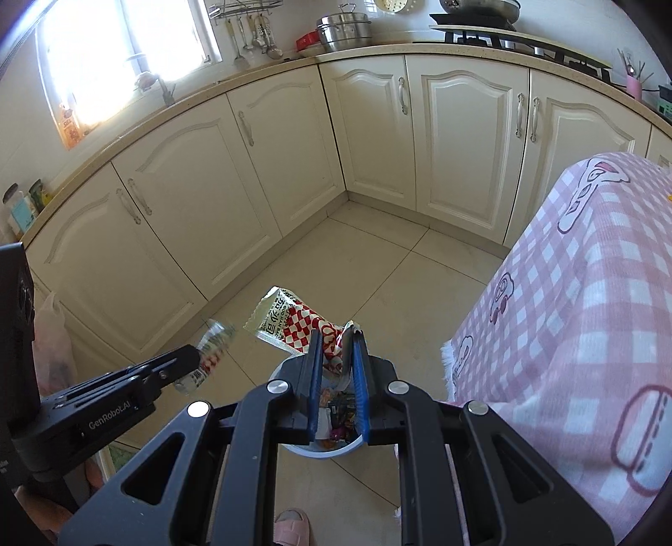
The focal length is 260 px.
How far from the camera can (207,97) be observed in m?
0.599

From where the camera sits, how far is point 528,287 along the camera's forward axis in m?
0.163

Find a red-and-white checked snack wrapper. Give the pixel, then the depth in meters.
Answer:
(290, 323), 0.137 meters

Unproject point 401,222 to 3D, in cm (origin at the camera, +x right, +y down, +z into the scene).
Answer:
(31.0, -23.7, 115.8)

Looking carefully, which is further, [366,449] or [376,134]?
[376,134]

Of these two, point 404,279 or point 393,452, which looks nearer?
point 393,452

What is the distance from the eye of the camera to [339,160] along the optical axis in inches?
45.72

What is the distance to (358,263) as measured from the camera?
1.047m

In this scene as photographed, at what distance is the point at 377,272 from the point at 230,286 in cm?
60.5

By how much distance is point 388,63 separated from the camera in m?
0.644

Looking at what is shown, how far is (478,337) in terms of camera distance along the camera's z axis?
0.898 feet

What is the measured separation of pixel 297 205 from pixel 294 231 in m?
0.122

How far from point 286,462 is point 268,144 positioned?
1.064 meters

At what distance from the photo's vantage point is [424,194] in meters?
0.972

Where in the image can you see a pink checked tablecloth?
(588, 294)

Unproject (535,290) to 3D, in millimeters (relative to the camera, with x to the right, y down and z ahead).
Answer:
(150, 13, 151)

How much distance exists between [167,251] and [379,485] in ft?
3.160

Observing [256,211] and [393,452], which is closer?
[393,452]

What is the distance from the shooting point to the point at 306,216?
117.8 centimetres
